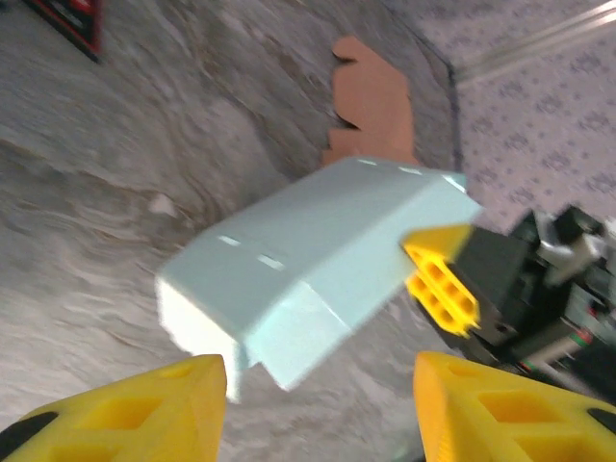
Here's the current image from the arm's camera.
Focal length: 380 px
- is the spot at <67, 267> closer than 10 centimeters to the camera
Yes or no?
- no
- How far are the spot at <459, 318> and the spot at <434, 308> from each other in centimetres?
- roughly 2.0 centimeters
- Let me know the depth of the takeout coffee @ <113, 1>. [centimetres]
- no takeout coffee visible
